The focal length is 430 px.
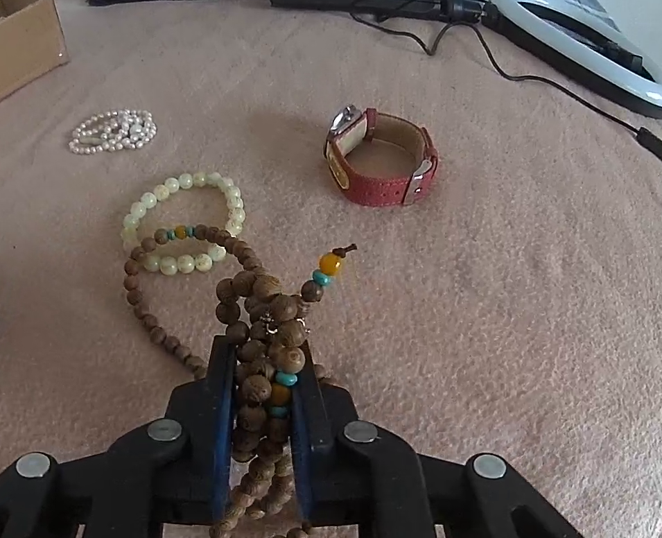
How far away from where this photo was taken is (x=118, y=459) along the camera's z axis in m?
0.066

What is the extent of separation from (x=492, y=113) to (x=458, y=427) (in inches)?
8.47

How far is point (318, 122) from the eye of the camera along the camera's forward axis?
24.2cm

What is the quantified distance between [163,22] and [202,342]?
1.007 feet

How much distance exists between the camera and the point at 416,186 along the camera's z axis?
20.1cm

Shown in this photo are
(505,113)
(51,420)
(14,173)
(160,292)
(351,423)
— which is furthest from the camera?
(505,113)

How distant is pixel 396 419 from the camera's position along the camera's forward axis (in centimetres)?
14.9

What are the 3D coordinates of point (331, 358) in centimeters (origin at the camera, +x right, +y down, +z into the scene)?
(0.1, 3.4, 16.0)

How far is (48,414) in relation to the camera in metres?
0.130

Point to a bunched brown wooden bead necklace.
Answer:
[260, 304]

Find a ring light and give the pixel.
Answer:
(590, 47)

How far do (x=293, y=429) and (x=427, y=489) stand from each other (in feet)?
0.114

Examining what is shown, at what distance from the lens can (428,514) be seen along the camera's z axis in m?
0.062

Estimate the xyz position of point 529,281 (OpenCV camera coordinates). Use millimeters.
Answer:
(97, 8, 191)

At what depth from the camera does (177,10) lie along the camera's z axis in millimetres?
330

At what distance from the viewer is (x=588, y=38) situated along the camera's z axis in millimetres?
443

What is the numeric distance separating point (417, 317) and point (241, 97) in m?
0.173

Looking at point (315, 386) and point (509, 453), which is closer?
point (315, 386)

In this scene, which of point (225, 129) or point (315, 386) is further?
point (225, 129)
